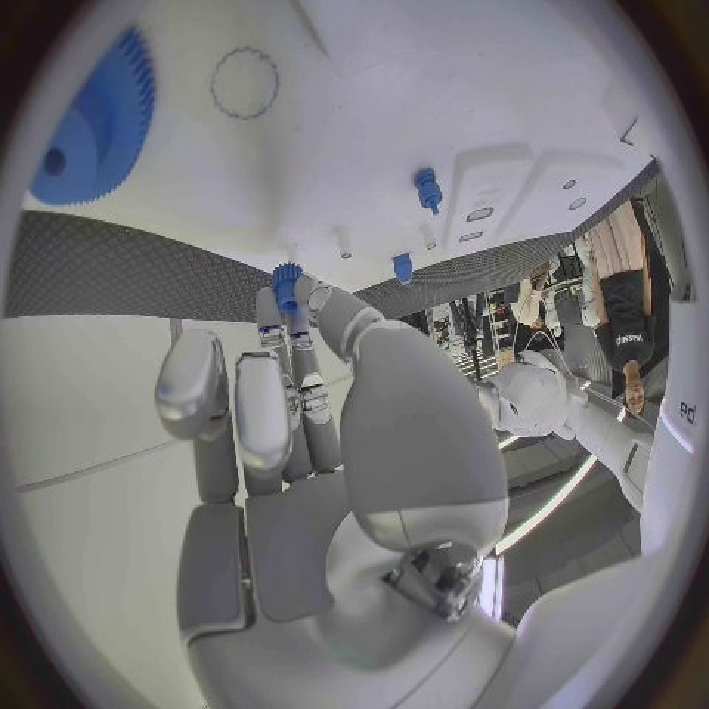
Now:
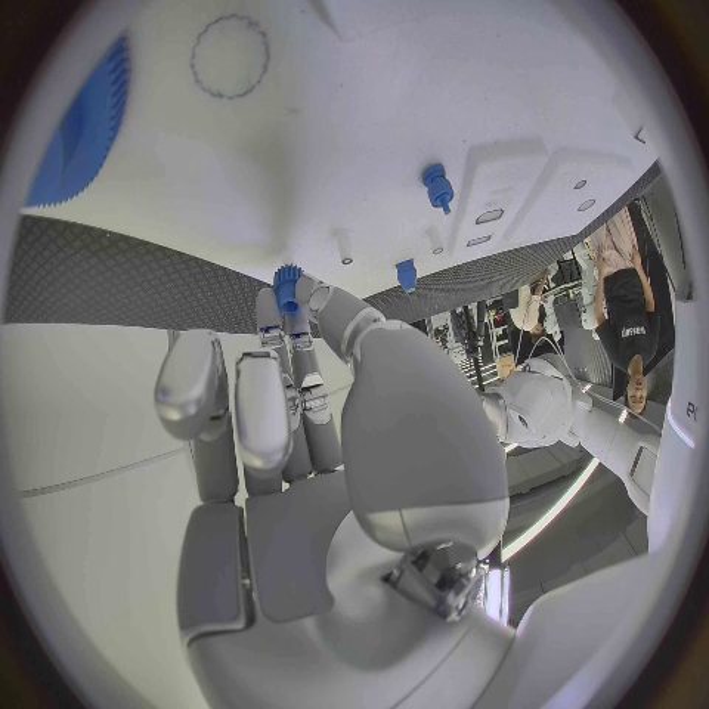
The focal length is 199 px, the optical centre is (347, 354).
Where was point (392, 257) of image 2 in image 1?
[388, 251]
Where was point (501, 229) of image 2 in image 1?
[492, 226]
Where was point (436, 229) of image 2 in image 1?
[429, 226]
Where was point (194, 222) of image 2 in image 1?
[207, 220]
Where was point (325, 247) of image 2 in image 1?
[326, 242]
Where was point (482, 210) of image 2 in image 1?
[472, 209]
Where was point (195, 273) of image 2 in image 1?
[205, 266]
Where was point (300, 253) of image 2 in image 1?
[301, 248]
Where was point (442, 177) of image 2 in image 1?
[432, 181]
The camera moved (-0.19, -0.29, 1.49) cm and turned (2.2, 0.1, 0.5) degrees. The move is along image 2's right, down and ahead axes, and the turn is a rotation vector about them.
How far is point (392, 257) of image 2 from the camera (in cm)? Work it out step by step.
Same point in image 1: (388, 251)
Lens distortion: too large to triangulate
Depth ~ 17.9 cm
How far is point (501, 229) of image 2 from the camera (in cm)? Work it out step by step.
Same point in image 1: (492, 226)
Lens distortion: too large to triangulate
Depth ~ 14.1 cm
